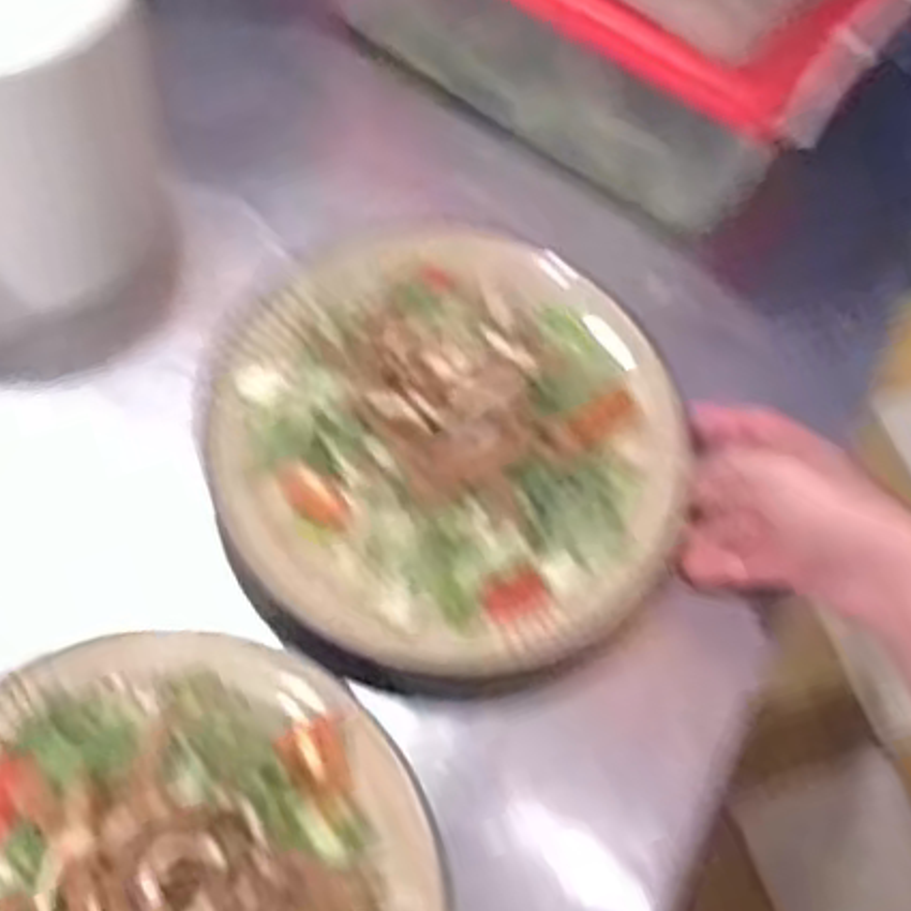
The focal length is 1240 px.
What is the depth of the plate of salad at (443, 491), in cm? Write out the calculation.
Endpoints: (199, 463), (691, 463)
True size ≈ 24.7 cm
Apparent size = 691 − 199 = 492 px
Distance = focal length × true size ÷ apparent size = 1240 × 24.7 ÷ 492 = 62.3 cm
